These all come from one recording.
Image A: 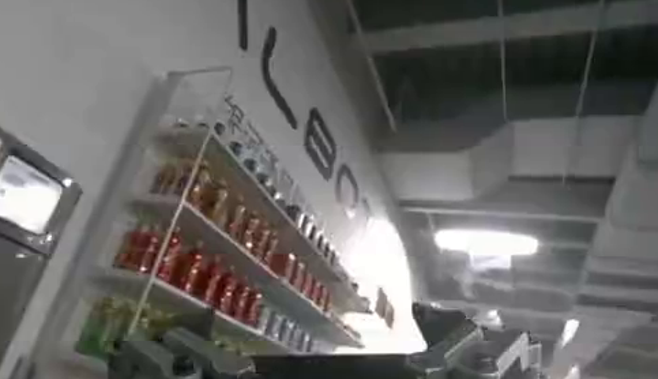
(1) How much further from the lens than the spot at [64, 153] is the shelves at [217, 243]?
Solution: By about 0.33 metres.
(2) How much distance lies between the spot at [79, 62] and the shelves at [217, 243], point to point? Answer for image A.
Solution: 0.90 metres
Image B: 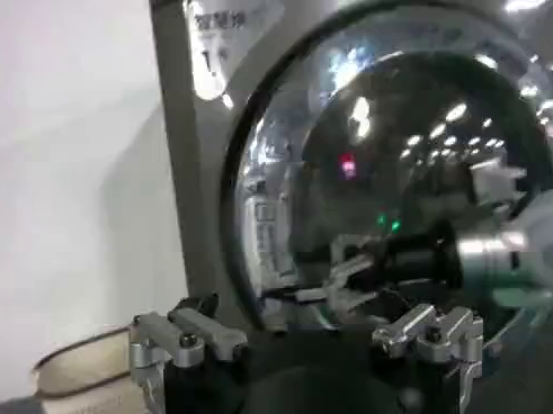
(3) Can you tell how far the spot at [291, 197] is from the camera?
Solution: Estimated at 0.52 metres.
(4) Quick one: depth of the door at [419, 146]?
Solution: Close to 0.54 metres.
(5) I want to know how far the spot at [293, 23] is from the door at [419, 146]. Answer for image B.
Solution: About 0.25 metres apart.
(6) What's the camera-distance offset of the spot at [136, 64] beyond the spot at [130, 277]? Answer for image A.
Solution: Approximately 0.39 metres.
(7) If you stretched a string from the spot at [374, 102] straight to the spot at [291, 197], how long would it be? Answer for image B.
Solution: About 0.18 metres.
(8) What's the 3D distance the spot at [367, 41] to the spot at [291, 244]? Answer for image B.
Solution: approx 0.30 metres
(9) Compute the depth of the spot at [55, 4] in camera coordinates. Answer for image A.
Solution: Looks like 1.57 metres.
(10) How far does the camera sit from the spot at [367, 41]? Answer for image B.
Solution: It's about 0.50 metres away.
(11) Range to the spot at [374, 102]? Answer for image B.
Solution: Around 0.53 metres.
